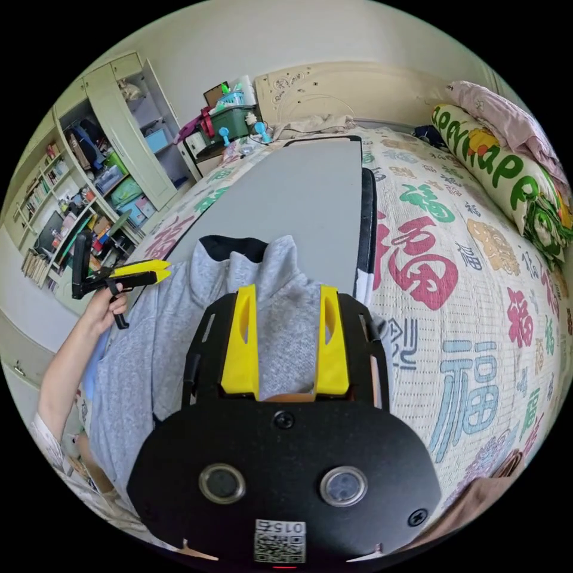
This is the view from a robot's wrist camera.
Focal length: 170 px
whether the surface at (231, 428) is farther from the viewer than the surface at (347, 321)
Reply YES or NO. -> NO
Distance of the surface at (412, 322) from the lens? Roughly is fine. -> 198 mm
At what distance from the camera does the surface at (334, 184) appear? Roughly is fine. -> 394 mm
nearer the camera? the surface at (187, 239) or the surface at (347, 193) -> the surface at (347, 193)
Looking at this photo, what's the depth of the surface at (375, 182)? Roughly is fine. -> 383 mm
